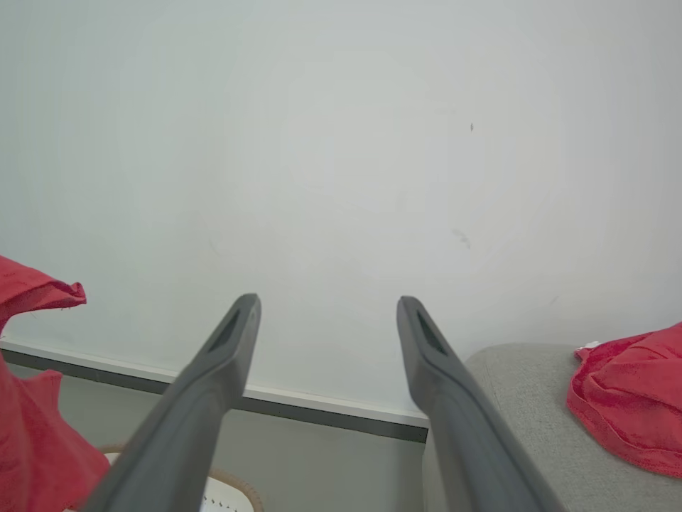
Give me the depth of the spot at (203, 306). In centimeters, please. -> Estimated at 66.2 centimeters.
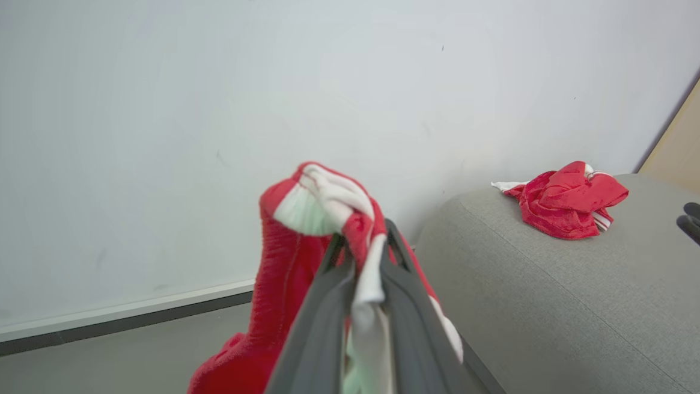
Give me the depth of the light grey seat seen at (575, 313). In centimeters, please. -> Estimated at 41.6 centimeters.
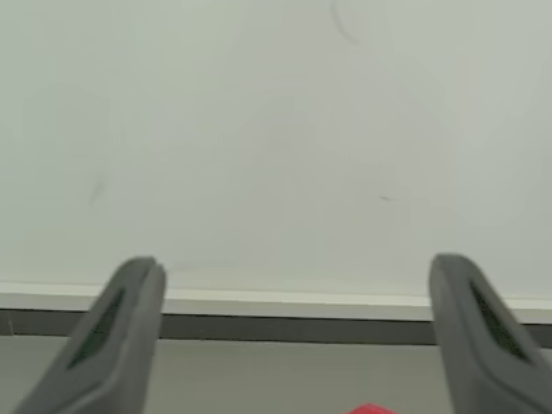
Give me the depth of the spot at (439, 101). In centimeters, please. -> Estimated at 59.6 centimeters.
